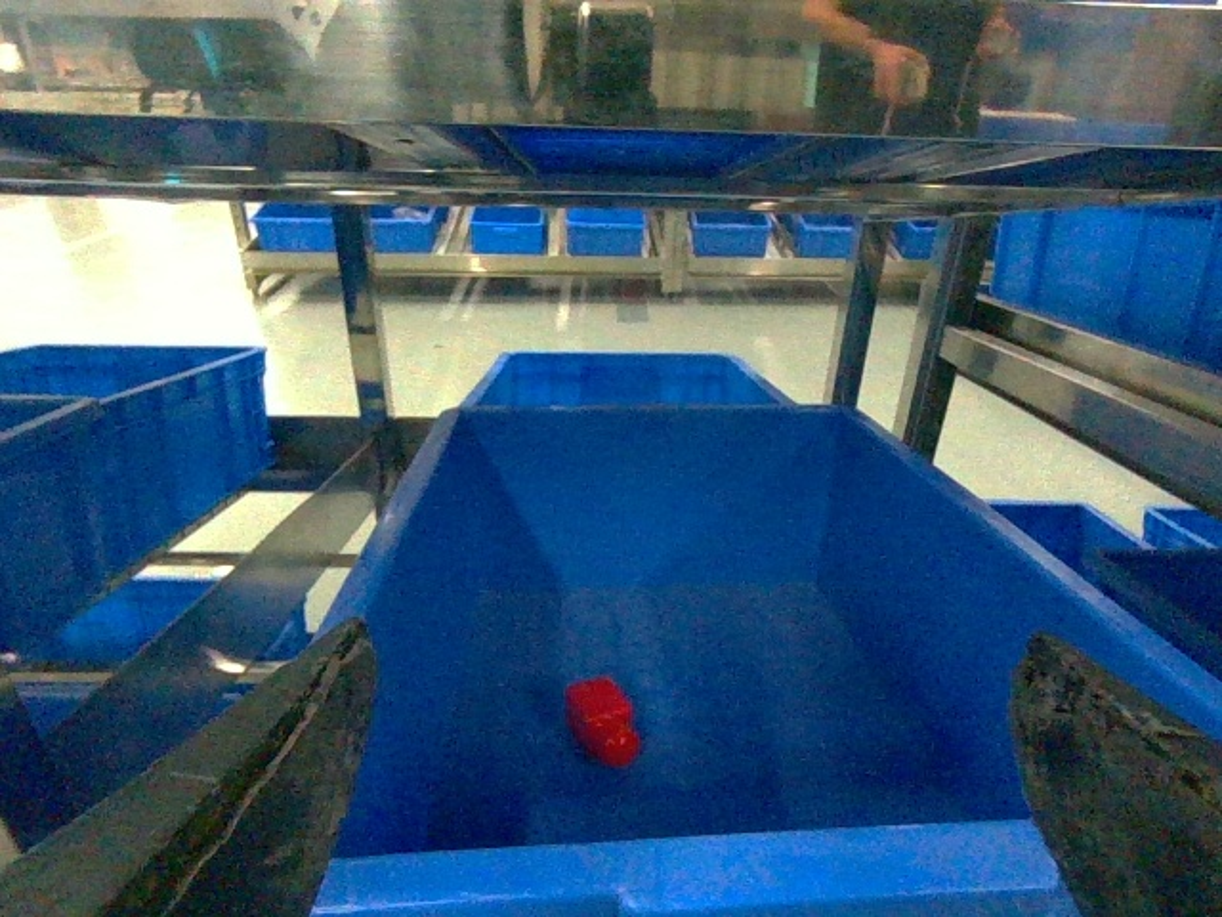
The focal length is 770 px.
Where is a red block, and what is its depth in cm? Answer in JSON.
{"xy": [606, 719], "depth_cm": 47.6}
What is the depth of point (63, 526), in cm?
62.5
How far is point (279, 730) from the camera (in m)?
0.077
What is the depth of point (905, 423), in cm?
104.8
